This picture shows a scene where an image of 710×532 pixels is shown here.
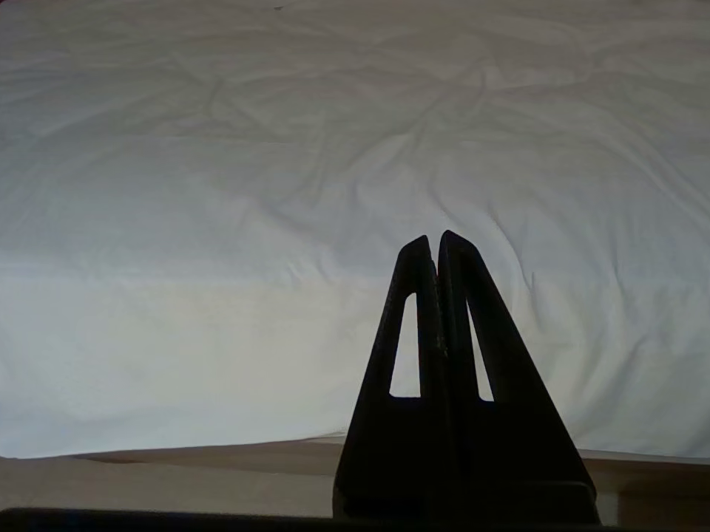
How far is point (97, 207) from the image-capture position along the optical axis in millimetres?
444

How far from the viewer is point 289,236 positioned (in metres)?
0.402

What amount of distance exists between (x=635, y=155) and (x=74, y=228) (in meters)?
0.503

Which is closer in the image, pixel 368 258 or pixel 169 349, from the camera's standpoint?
pixel 368 258

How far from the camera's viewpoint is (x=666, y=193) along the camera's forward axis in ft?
1.263

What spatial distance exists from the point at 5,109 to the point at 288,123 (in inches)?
13.02

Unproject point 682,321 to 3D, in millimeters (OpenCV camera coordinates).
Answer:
(259, 44, 359)

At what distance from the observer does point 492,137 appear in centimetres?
45.2

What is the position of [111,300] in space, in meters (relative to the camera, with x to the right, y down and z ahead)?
(-0.208, 0.030, 0.431)

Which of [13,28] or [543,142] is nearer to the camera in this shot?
[543,142]

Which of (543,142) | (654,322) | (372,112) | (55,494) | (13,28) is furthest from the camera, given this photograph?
(55,494)

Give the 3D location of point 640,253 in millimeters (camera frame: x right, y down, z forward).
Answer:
(225, -10, 361)

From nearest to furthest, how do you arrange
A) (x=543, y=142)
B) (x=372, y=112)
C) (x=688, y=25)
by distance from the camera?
(x=543, y=142) < (x=372, y=112) < (x=688, y=25)

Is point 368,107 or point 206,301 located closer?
point 206,301

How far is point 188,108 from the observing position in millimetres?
544

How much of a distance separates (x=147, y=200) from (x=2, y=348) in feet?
0.697

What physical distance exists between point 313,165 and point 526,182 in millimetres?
191

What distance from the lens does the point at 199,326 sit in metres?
0.431

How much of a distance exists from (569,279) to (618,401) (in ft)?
0.466

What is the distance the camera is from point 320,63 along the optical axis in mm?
624

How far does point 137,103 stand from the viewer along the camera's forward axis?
0.564 metres

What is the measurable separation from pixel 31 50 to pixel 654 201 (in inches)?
31.38

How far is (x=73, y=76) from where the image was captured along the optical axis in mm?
630
